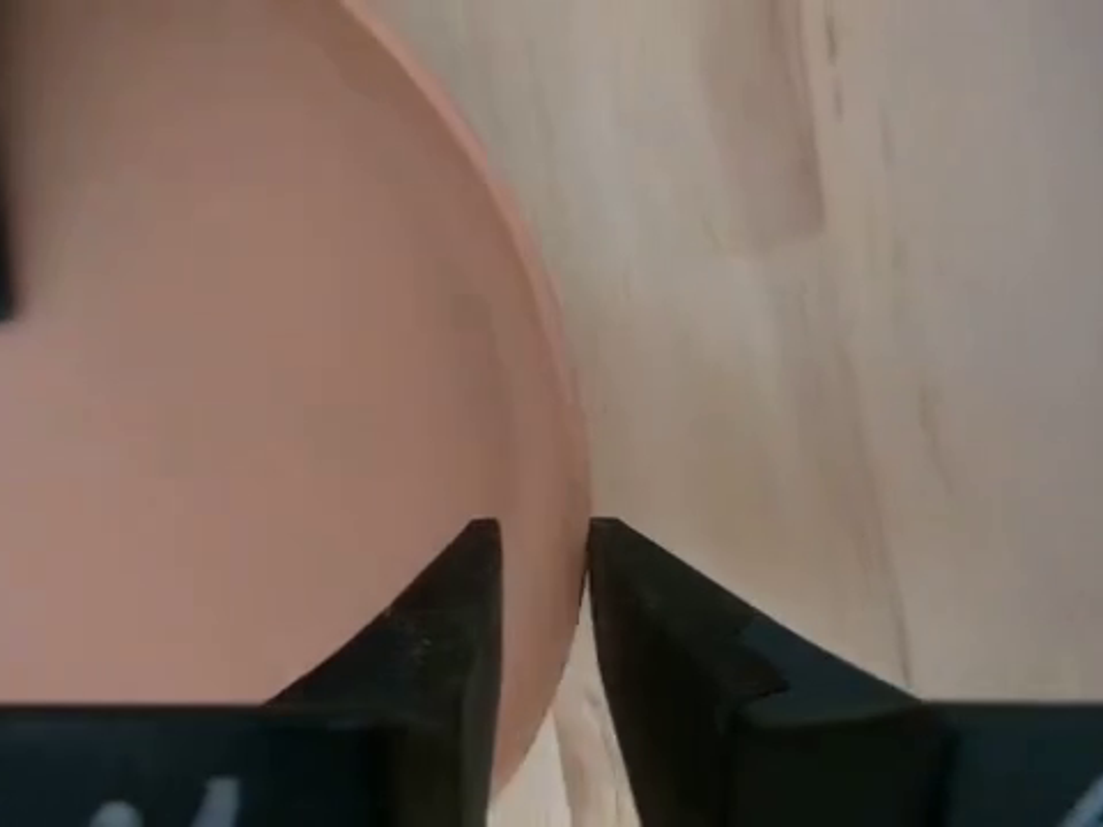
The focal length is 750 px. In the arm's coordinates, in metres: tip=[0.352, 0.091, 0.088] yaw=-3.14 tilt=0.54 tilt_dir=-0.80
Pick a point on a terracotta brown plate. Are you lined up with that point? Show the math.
Terracotta brown plate: pixel (44, 566)
Where the gripper would land: (663, 494)
Gap right in the picture: about -0.112 m
Gap up in the picture: about -0.012 m
Picture right, in the arm's axes = (cos(yaw), sin(yaw)) = (cos(-3.14), sin(-3.14)) = (-1.000, -0.002)
Picture up, in the arm's axes = (-sin(yaw), cos(yaw)) = (0.002, -1.000)
Move = gap right * picture right + gap up * picture up = -0.112 * (-1.000, -0.002) + (-0.012) * (0.002, -1.000) = (0.112, 0.012) m
New position = tip + move = (0.352, 0.091) + (0.112, 0.012) = (0.464, 0.103) m
Length of the move = sqrt(0.112^2 + 0.012^2) = 0.113 m
Lined up (within 0.02 m)? 0.113 >= 0.02, so no
